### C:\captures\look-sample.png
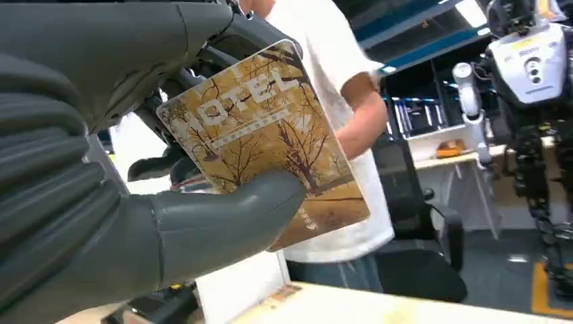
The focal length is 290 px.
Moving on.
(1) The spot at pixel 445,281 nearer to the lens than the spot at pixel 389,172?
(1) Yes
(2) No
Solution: (1)
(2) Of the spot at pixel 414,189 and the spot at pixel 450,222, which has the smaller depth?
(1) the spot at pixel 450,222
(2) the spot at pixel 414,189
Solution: (1)
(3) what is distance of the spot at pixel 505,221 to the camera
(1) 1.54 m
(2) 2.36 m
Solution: (2)
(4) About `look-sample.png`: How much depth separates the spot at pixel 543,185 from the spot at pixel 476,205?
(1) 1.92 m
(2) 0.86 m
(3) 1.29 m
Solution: (2)
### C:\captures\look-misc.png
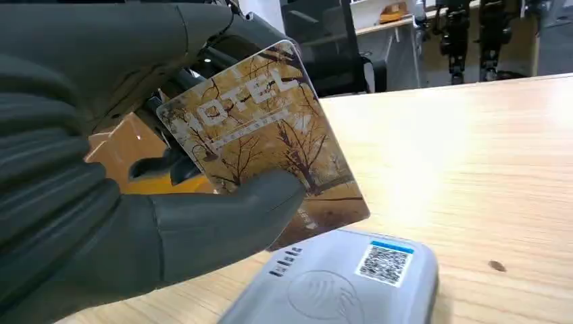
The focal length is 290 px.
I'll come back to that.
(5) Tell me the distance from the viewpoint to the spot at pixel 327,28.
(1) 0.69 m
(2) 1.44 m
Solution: (2)
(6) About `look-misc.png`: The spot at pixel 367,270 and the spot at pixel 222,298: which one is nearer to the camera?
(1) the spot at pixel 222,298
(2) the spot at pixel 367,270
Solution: (2)
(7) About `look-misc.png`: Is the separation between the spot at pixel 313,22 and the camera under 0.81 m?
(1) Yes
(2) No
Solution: (2)
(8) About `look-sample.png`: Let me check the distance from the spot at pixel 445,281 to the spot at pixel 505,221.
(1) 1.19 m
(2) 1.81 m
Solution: (2)
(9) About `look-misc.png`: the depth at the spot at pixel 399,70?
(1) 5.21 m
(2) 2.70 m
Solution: (2)
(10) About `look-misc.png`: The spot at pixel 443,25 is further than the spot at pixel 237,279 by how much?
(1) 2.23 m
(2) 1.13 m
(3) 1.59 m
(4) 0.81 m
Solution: (3)
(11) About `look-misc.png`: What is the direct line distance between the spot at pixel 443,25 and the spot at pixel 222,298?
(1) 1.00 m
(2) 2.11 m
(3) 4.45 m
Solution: (2)
